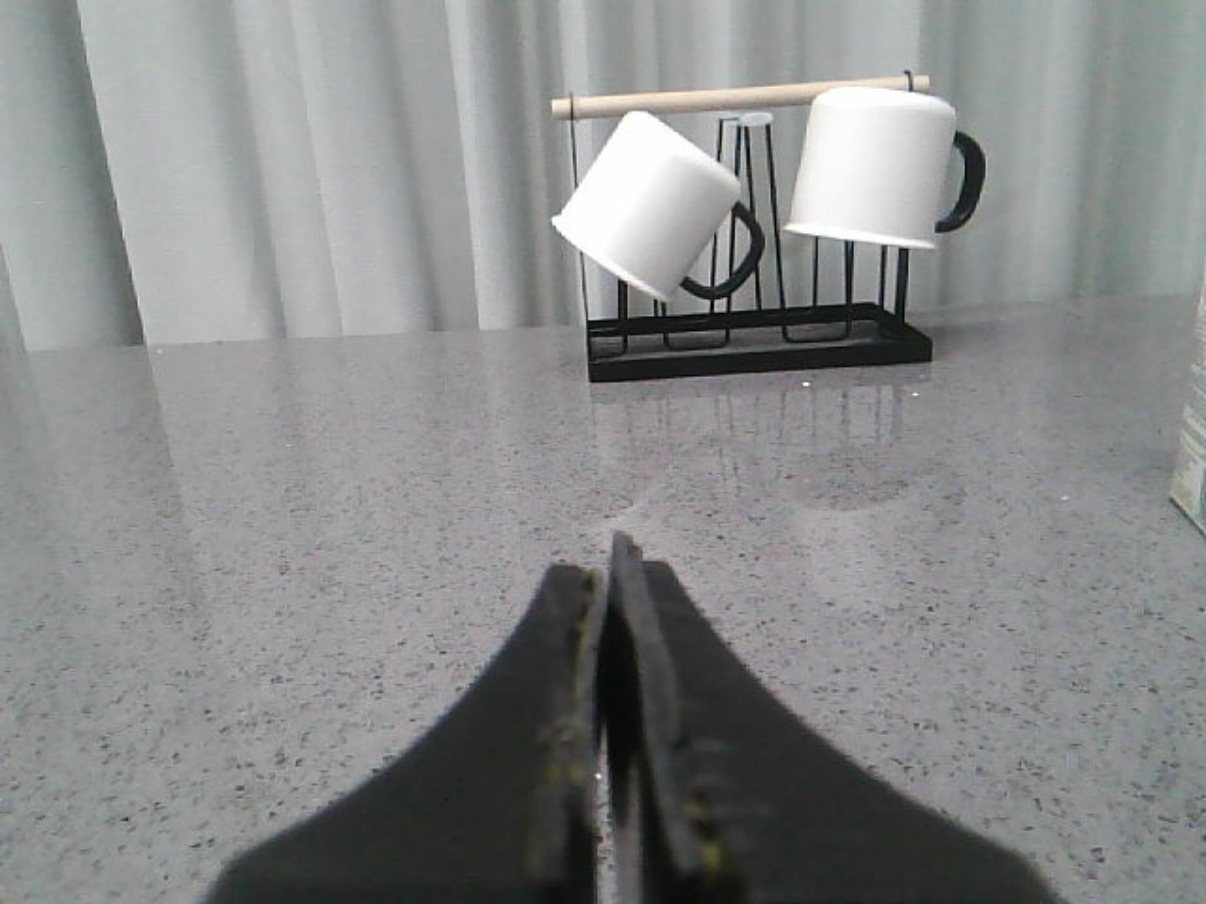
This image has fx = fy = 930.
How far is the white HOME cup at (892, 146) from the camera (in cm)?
50.5
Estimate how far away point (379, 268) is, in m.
0.747
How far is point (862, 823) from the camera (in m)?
0.059
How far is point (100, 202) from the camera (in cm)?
74.0
